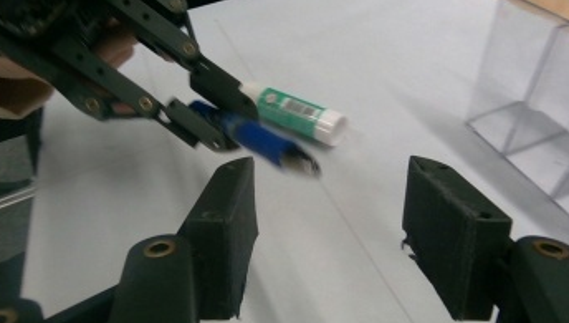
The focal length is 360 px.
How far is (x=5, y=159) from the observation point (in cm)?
178.2

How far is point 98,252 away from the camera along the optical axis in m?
0.238

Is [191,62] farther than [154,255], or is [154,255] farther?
[191,62]

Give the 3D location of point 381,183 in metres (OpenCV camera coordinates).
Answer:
(0.066, 0.015, 0.243)

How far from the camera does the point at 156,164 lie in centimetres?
28.8

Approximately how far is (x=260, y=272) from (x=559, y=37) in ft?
0.663

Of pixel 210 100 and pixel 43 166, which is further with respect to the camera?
pixel 43 166

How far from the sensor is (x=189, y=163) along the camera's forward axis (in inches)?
11.17

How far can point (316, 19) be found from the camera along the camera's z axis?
0.420 metres

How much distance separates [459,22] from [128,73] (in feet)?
1.157

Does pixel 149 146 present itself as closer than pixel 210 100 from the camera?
No

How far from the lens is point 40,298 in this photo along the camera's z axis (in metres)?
0.220

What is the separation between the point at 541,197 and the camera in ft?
0.712

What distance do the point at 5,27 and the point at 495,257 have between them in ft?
0.628

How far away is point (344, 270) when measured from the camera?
20.4 cm

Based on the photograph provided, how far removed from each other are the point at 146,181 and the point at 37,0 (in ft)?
0.484

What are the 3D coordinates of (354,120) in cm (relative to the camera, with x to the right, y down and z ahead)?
(5.7, -3.4, 29.1)

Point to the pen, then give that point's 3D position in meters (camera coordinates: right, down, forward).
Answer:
[268,143], at (-0.006, -0.007, 0.137)
